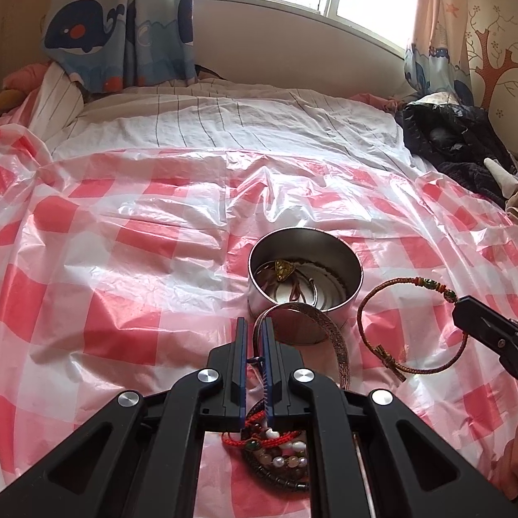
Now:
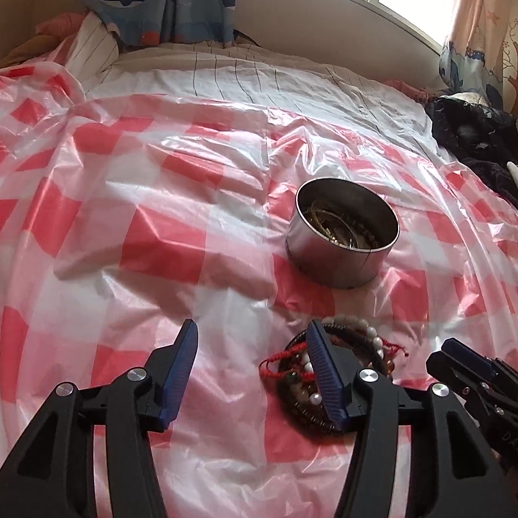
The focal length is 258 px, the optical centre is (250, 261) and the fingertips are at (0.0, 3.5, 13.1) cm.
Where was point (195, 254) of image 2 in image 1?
[150, 336]
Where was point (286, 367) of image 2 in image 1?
[248, 435]
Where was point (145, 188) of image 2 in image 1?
[101, 269]
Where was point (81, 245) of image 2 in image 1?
[50, 330]
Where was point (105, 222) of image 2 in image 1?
[68, 308]
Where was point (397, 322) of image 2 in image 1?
[368, 370]
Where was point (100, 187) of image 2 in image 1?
[60, 271]
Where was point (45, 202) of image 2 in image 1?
[13, 290]
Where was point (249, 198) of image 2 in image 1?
[207, 261]
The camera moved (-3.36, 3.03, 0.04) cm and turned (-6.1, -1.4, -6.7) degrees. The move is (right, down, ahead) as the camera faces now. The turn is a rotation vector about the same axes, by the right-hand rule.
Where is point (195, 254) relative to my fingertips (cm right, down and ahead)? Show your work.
Match in image 1: (150, 336)
Lens distortion: too large to triangulate
Depth ≈ 16.9 cm
Right of the camera = (x − centre x) × depth / focal length = (195 − 250) × 16.9 / 258 = -3.6 cm
Down from the camera = (y − centre y) × depth / focal length = (254 − 261) × 16.9 / 258 = -0.5 cm
Offset = (right, down, depth) − fingertips = (-3.6, -0.5, 16.9) − (0.0, 3.5, 13.1) = (-3.6, -4.0, 3.8) cm
Between the fingers? no
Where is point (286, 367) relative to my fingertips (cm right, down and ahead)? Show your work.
Match in image 1: (248, 435)
Lens distortion: too large to triangulate
Depth ≈ 15.3 cm
Right of the camera ≈ 2.3 cm
Down from the camera ≈ 6.8 cm
Offset = (right, down, depth) − fingertips = (2.3, 6.8, 15.3) − (0.0, 3.5, 13.1) = (2.3, 3.3, 2.2) cm
Between the fingers? no
